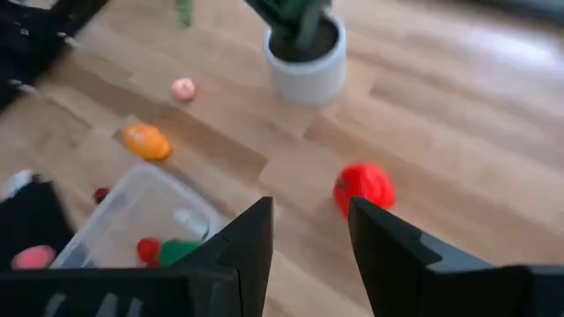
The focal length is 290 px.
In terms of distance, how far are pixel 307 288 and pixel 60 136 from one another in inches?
17.00

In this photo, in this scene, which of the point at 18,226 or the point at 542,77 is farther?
the point at 18,226

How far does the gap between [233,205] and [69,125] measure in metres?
0.310

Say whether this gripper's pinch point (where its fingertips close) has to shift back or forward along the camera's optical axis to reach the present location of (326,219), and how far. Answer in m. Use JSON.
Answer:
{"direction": "forward", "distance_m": 0.214}

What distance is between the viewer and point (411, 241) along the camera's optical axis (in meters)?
0.069

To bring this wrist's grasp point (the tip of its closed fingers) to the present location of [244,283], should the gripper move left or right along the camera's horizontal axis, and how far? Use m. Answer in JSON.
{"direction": "left", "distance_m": 0.020}

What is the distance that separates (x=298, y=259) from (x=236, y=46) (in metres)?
0.323

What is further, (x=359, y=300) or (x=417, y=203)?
(x=417, y=203)

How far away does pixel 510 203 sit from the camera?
0.969 ft

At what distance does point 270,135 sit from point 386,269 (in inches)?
12.27

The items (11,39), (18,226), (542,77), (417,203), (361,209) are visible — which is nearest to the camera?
(361,209)

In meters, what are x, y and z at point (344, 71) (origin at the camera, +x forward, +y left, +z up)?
(0.363, -0.073, 0.112)

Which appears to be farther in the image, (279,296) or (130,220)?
(130,220)

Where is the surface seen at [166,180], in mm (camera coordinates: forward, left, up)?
(278, 117, -20)

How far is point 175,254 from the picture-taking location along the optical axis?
0.302m

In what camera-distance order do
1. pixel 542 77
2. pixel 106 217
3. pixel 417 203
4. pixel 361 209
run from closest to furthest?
1. pixel 361 209
2. pixel 106 217
3. pixel 417 203
4. pixel 542 77

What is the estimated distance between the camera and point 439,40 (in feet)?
1.245

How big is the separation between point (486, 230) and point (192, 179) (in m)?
0.341

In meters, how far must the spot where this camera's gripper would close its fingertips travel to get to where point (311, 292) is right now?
0.225

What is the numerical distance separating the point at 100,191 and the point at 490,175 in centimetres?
47.5

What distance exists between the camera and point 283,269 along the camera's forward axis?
1.022ft

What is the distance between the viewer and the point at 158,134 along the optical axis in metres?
0.383

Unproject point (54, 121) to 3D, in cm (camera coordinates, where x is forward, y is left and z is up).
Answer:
(45.0, 37.0, 6.1)

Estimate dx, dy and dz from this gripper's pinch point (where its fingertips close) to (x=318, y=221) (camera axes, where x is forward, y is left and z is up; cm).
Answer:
(21.5, -2.5, -5.1)

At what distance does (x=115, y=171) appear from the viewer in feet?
1.301

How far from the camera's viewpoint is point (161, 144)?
0.378 metres

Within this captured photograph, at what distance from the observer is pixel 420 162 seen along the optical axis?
32.7cm
